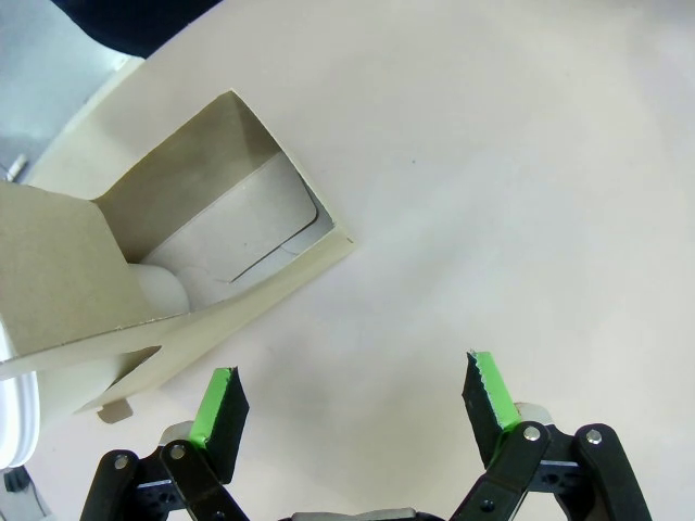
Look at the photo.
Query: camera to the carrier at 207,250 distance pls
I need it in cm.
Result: Roughly 25.8cm.
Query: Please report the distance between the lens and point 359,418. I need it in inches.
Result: 9.3in.
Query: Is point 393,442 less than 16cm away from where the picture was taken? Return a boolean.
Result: false
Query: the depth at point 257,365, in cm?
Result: 24.8cm or so.
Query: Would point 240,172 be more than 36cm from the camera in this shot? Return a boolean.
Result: false
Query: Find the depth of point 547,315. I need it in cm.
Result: Roughly 22.3cm.
